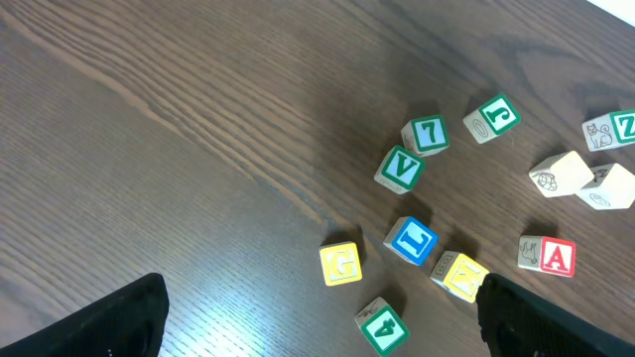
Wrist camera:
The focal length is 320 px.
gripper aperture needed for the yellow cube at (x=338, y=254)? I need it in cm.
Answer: Approximately 3.0 centimetres.
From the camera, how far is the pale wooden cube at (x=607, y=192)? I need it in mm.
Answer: Approximately 280 millimetres.
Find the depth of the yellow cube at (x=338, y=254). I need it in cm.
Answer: Approximately 26.3 centimetres.
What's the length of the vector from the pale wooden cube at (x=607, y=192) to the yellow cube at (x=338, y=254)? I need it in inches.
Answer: Approximately 9.6 inches.
